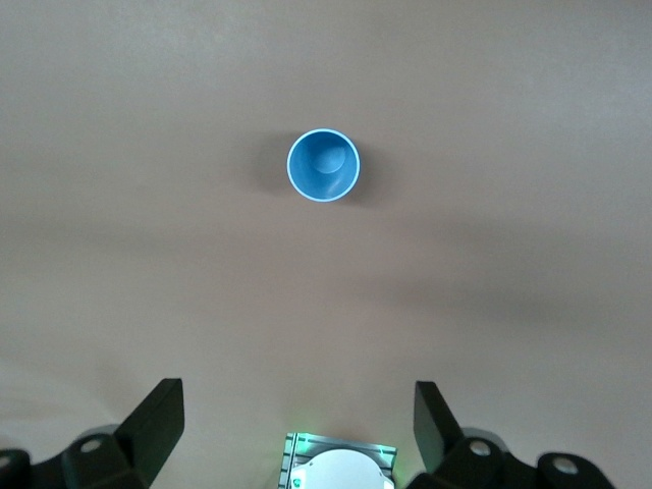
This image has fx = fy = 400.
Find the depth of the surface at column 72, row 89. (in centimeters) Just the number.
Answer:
50.6
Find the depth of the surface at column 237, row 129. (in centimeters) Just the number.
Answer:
51.6
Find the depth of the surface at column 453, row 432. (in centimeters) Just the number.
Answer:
11.4
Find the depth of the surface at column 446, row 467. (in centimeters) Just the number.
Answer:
9.8
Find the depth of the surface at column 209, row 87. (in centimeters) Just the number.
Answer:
50.0
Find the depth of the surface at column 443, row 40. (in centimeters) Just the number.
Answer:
47.1
